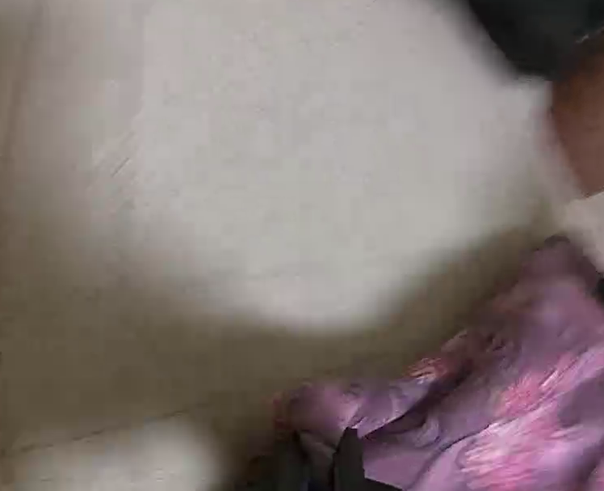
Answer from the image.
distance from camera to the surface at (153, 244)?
around 0.141m

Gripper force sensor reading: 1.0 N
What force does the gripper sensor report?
The gripper sensor reports a force of 1.0 N.

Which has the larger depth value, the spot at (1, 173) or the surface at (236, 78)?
the surface at (236, 78)

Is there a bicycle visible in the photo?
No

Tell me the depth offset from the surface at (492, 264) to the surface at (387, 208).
around -0.038m

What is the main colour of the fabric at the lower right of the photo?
Purple with pink patches

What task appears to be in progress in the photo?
A piece of patterned fabric appears to be being handled, possibly to move or fold it.

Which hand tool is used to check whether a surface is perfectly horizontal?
A spirit level

